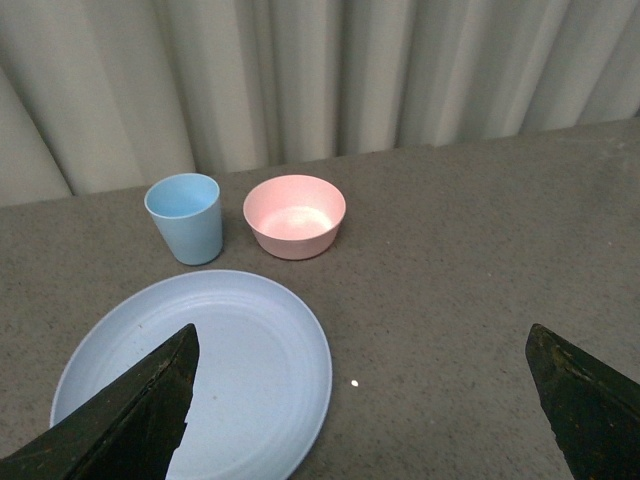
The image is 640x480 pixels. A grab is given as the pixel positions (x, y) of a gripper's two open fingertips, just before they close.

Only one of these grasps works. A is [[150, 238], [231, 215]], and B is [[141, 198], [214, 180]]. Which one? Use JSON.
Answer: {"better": "A", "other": "misses"}

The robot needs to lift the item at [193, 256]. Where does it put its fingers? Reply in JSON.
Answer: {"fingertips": [[145, 224], [228, 204]]}

